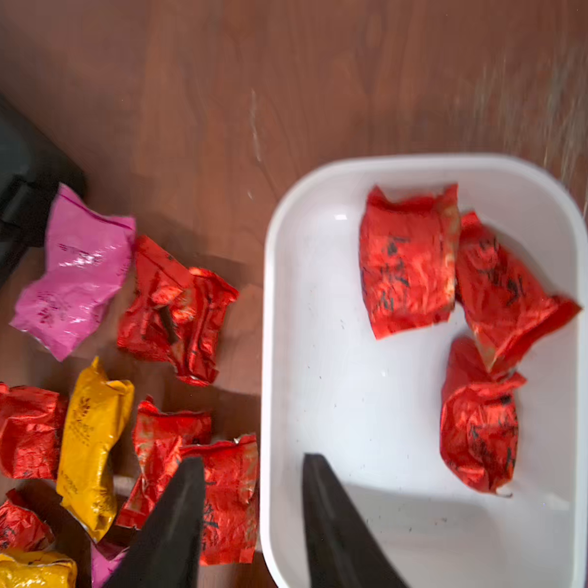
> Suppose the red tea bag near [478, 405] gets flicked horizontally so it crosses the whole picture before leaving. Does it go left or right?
Left
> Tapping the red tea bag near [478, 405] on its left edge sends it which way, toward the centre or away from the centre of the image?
Away from the centre
